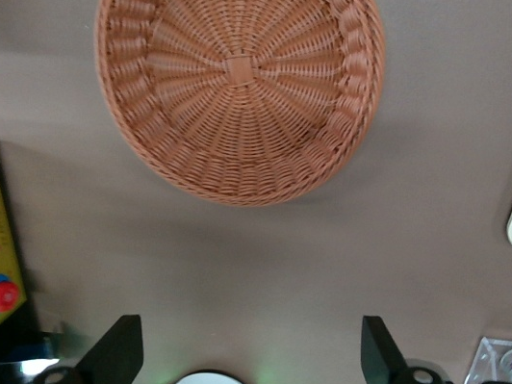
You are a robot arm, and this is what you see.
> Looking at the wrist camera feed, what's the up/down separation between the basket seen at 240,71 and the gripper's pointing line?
up 0.152 m
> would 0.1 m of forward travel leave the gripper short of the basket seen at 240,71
yes
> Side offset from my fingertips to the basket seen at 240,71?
left 0.034 m
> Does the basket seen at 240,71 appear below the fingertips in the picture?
no
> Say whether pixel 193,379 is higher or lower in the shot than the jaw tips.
lower
